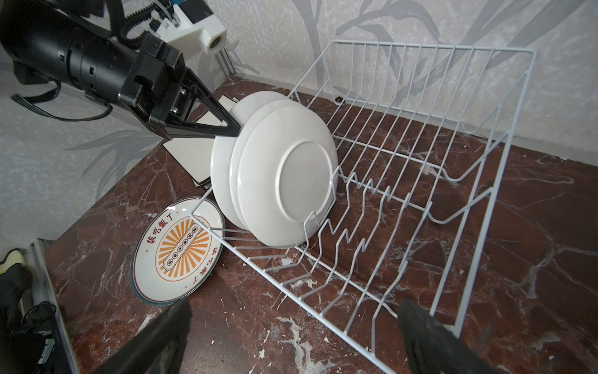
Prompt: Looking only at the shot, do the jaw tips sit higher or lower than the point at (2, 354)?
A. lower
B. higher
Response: B.

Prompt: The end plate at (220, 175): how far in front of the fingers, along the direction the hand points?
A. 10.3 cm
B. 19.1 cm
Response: B.

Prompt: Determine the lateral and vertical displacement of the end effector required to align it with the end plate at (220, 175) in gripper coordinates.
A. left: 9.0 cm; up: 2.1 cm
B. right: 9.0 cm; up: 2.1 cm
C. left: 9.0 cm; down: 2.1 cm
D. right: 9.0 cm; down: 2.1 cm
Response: C.

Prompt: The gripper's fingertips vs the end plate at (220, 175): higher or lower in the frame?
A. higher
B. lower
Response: B.

